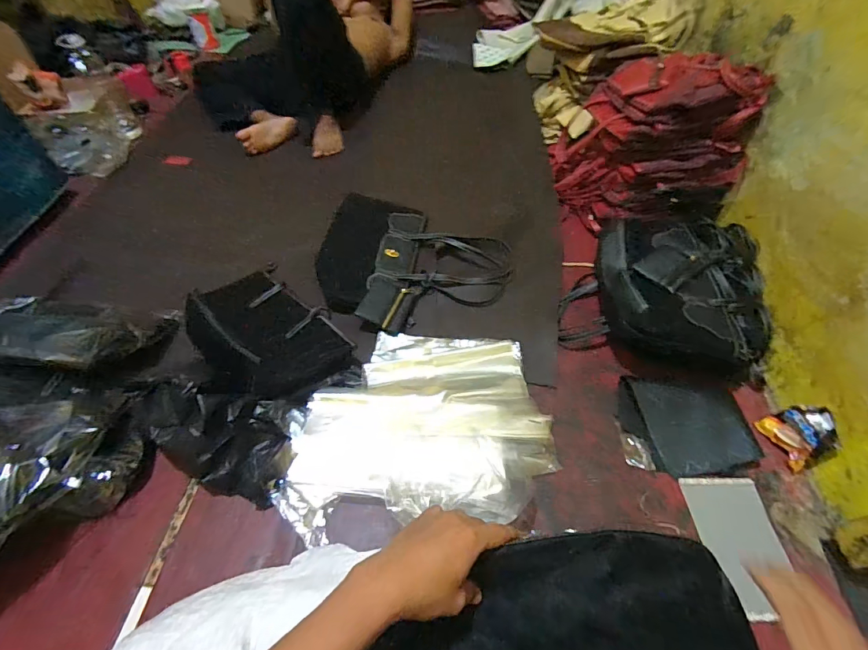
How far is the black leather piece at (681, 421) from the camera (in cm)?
74.4
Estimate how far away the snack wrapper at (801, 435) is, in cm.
71.5
